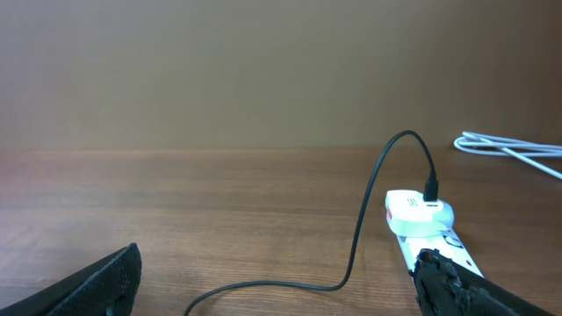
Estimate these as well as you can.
| the socket at (x=428, y=223) distance along gripper axis | 19 centimeters. |
| the socket at (x=428, y=223) lateral side | Right. |
